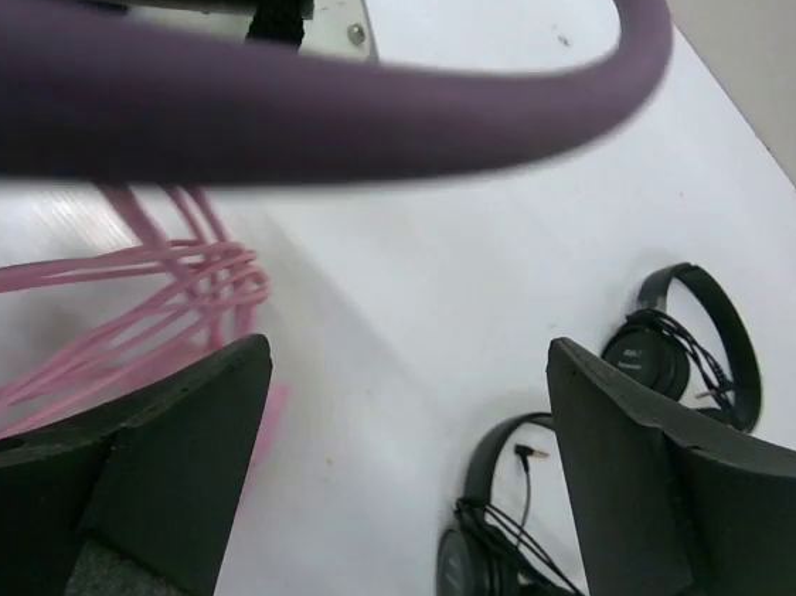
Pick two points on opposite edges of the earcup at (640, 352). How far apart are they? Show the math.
Real size ~ 6.4 cm
Edges: (613, 337), (689, 379)
Size in the image = sqrt((689 - 613)**2 + (379 - 337)**2) = 87 px
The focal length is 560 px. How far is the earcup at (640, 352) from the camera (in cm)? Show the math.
Depth = focal length * real size / size in the image = 560 * 6.4 / 87 = 41.2 cm
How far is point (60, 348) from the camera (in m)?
0.314
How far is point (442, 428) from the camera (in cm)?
39.3
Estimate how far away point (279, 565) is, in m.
0.336
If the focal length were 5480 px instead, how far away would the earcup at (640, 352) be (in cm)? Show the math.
Depth = focal length * real size / size in the image = 5480 * 6.4 / 87 = 403.1 cm
